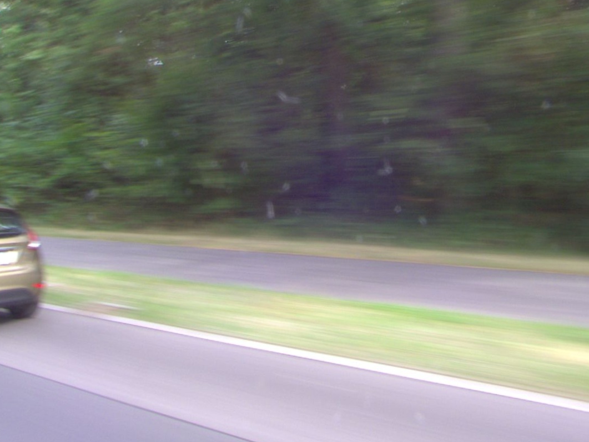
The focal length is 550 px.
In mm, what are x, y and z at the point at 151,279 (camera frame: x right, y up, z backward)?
(-2346, -912, -9343)

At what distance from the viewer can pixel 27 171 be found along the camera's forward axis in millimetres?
24645

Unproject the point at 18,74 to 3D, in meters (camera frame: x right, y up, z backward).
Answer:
(-11.05, 5.69, -22.72)

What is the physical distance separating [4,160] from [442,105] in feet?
62.2

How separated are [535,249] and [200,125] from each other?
30.8 feet

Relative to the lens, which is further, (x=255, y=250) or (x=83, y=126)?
(x=83, y=126)

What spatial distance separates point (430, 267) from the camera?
938 centimetres

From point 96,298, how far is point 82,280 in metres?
1.73

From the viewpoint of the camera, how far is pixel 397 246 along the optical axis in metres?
12.0

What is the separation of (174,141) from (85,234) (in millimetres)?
3884

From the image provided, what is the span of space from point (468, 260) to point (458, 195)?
12.9ft

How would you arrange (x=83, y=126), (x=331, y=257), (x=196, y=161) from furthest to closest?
(x=83, y=126)
(x=196, y=161)
(x=331, y=257)

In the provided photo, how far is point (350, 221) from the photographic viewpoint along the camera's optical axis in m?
13.5

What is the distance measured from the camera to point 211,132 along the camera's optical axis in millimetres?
15296

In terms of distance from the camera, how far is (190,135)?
15.1 metres

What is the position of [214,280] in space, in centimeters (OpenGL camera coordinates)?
(-126, -91, -901)

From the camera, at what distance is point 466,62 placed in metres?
10.4

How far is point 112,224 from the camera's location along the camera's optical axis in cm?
1860

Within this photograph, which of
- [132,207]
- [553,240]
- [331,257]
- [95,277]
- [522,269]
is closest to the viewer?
[522,269]

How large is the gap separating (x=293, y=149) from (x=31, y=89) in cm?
1609

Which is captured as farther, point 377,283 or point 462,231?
point 462,231

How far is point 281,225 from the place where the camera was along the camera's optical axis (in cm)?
1490

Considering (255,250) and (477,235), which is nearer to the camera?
(477,235)
